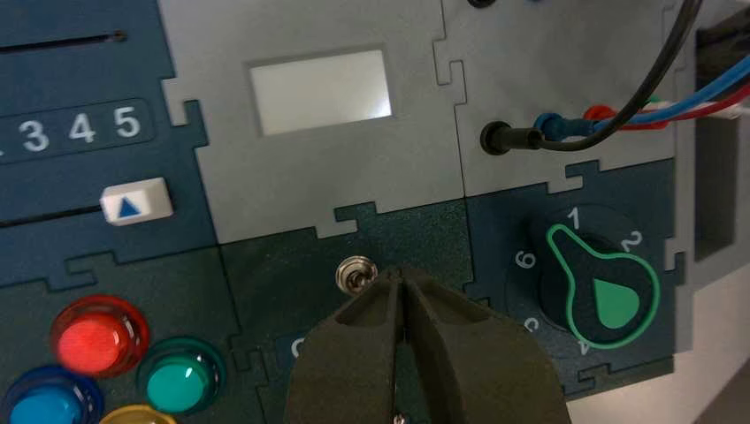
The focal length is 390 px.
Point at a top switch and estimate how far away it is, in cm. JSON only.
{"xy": [133, 202], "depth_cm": 12.3}
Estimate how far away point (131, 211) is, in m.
0.124
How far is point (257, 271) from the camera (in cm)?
15.1
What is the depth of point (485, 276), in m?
0.168
